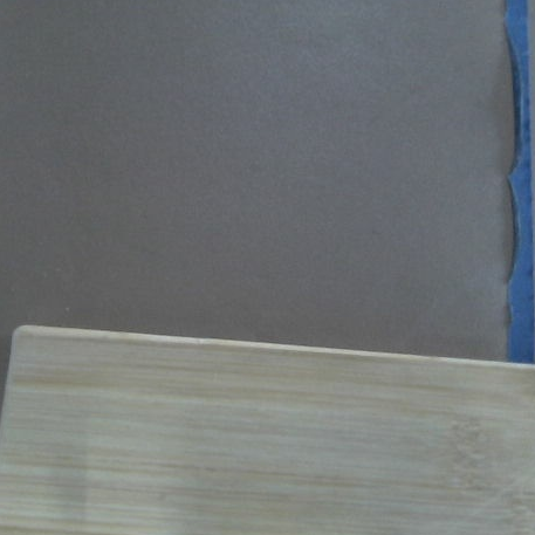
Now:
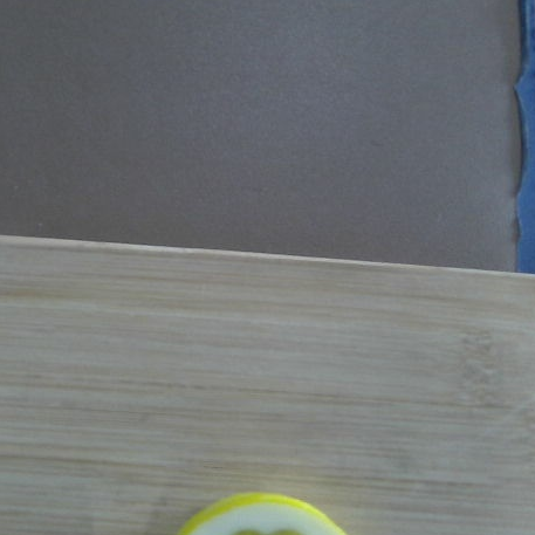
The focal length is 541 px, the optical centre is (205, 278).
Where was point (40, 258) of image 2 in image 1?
[68, 348]
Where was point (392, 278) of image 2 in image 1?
[388, 368]
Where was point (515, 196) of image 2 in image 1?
[507, 283]
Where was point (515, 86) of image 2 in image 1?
[509, 176]
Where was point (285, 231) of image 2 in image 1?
[291, 315]
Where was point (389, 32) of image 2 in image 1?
[390, 125]
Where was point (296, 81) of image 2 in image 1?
[303, 173]
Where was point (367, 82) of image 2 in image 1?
[368, 174]
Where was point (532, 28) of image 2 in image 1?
[525, 120]
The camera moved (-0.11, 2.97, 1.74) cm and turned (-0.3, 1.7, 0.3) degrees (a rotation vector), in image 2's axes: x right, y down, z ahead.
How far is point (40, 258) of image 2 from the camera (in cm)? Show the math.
Match in image 1: (68, 348)
Lens distortion: small
With the camera's turn undone = (68, 348) rotated by (0.3, -1.7, -0.3) degrees = (51, 346)
Parallax in y = 346 - 258 = 88 px
Pixels from centre = 346 - 278 = 68 px
Depth = (focal length * move down - pixels from centre * move ahead) / parallax = (541 * 2.97 - 68 * 1.74) / 88 = (1606.77 - 118.32) / 88 = 1488.45 / 88 = 16.9 cm
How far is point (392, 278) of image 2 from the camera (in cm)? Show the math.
Match in image 1: (388, 368)
Lens distortion: small
With the camera's turn undone = (388, 368) rotated by (0.3, -1.7, -0.3) degrees = (371, 363)
Parallax in y = 363 - 278 = 85 px
Pixels from centre = 363 - 278 = 85 px
Depth = (focal length * move down - pixels from centre * move ahead) / parallax = (541 * 2.97 - 85 * 1.74) / 85 = (1606.77 - 147.9) / 85 = 1458.87 / 85 = 17.2 cm
